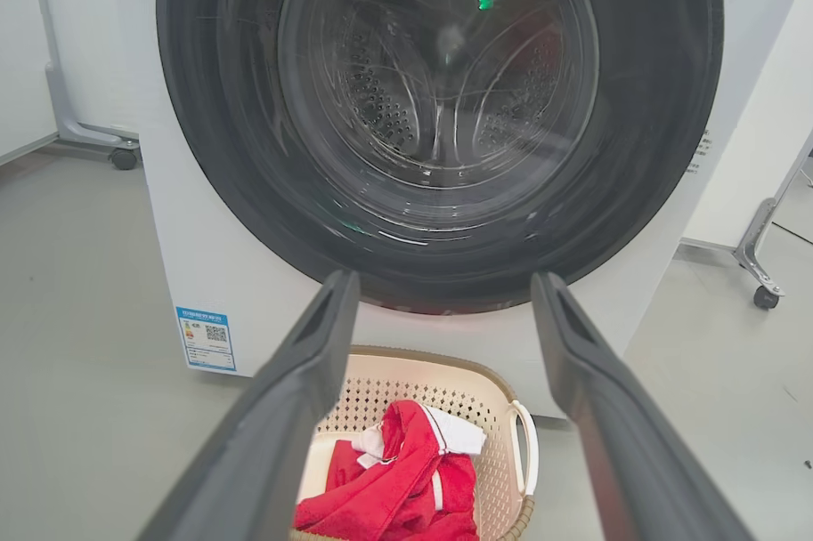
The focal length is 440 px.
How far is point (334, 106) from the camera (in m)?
0.445
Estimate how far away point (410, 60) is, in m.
0.428
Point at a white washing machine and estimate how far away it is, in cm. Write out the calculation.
Position in the image: (426, 66)
Edge pixels: (143, 157), (716, 157)
Apparent span = 716 - 143 = 573 px
True span ≈ 57.4 cm
Distance from the camera = focal length × true span / apparent span = 440 × 57.4 / 573 = 44.1 cm
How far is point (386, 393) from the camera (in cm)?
53.5
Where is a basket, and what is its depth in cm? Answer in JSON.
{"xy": [391, 375], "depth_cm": 53.0}
